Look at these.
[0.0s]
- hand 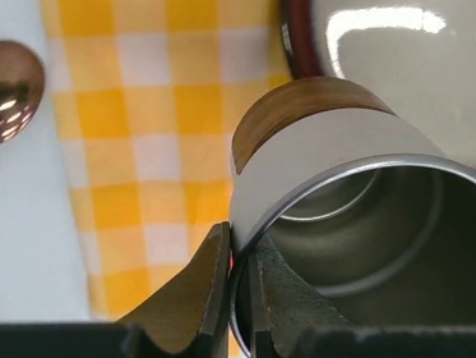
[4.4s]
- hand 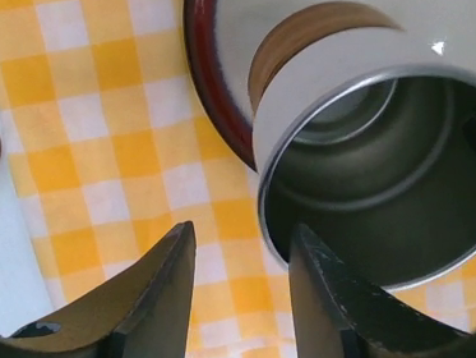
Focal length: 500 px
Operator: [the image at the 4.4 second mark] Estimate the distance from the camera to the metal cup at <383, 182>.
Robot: 8 inches.
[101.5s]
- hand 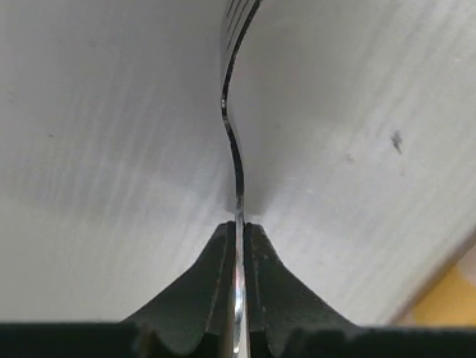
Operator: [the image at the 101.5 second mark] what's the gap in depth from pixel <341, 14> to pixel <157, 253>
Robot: 2 inches.
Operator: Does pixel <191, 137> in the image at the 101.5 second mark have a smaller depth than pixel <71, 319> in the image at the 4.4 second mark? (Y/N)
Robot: N.
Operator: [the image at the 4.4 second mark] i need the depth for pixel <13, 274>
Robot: 12 inches.
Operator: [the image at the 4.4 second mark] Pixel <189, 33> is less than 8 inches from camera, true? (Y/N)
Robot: N.
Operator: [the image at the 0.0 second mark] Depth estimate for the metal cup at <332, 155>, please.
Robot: 5 inches.
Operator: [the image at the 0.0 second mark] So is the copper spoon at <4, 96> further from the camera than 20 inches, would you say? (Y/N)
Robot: N.
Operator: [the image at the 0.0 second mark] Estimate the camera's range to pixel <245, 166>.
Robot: 6 inches.
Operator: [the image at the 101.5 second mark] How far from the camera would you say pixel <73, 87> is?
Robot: 5 inches.
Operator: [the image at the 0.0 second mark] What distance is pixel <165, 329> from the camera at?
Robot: 3 inches.
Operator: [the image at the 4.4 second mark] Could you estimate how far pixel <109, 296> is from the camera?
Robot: 4 inches.
